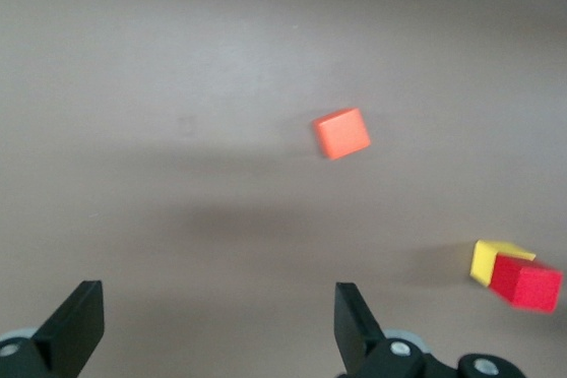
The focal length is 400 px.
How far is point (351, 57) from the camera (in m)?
0.522
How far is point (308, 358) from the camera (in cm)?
57.0
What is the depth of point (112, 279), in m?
0.552
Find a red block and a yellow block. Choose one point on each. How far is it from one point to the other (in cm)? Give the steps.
Red block: pixel (527, 282), depth ≈ 46.1 cm
Yellow block: pixel (487, 250), depth ≈ 53.0 cm
Difference across the image ≈ 2.0 cm
Depth difference = 53.0 - 46.1 = 6.9 cm
Straight-line distance = sqrt(difference across the image^2 + depth difference^2) = sqrt(2.0^2 + 6.9^2) = 7.2 cm
